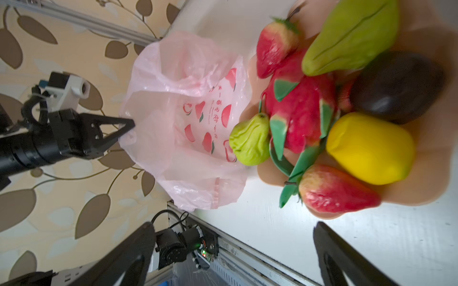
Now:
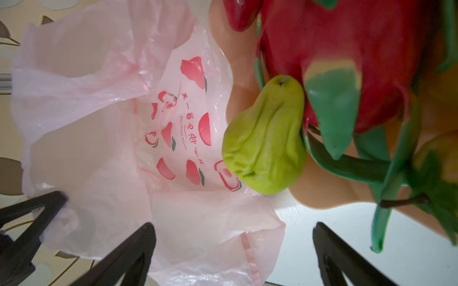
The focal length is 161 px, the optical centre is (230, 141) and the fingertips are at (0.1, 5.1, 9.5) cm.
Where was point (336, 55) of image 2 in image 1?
[282, 115]
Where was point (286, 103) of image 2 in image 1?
[260, 126]
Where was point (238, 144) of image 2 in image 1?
[238, 134]
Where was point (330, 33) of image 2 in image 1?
[283, 109]
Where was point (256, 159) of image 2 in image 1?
[243, 144]
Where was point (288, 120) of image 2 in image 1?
[259, 132]
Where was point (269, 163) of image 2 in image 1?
[248, 148]
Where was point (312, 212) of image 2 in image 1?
[263, 184]
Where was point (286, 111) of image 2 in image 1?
[259, 128]
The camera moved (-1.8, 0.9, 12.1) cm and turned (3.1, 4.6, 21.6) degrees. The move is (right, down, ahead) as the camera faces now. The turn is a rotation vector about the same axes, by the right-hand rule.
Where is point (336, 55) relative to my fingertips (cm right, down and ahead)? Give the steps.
Match in image 1: (282, 115)
Lens distortion: small
Without the rotation = (282, 115) rotated by (-3.1, -4.6, -21.6) degrees = (257, 110)
Disparity in x = 257 - 336 = -79 px
Pixels from centre = 257 - 230 = 27 px
Depth = (focal length * move right - pixels from centre * move ahead) / disparity = (161 * (-1.8) - 27 * 12.1) / (-79) = (-289.8 - 326.7) / (-79) = -616.5 / (-79) = 7.8 cm
Right of the camera: about 5.2 cm
Down from the camera: about -3.9 cm
From the fingertips = (right, down, depth) - fingertips = (5.2, -3.9, 7.8) - (0.1, 5.1, 9.5) = (5.1, -9.0, -1.7) cm
Is that point where the fingertips would close? no
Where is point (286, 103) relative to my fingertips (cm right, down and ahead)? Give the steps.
Match in image 1: (260, 126)
Lens distortion: small
Without the rotation = (260, 126) rotated by (-3.1, -4.6, -21.6) degrees = (241, 127)
Disparity in x = 241 - 286 = -45 px
Pixels from centre = 241 - 230 = 11 px
Depth = (focal length * move right - pixels from centre * move ahead) / disparity = (161 * (-1.8) - 11 * 12.1) / (-45) = (-289.8 - 133.1) / (-45) = -422.9 / (-45) = 9.4 cm
Right of the camera: about 3.3 cm
Down from the camera: about -2.0 cm
From the fingertips = (right, down, depth) - fingertips = (3.3, -2.0, 9.4) - (0.1, 5.1, 9.5) = (3.2, -7.1, -0.1) cm
Is that point where the fingertips would close? no
